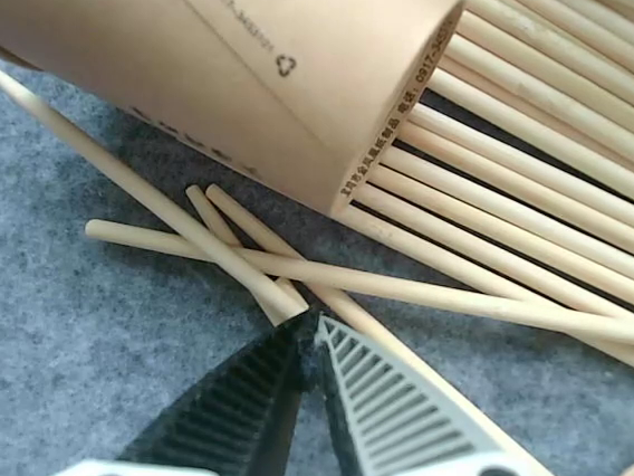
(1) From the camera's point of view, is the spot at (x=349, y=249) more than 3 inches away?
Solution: Yes.
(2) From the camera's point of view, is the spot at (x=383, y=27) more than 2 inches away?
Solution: Yes.
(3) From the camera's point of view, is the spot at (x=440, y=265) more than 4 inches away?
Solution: Yes.
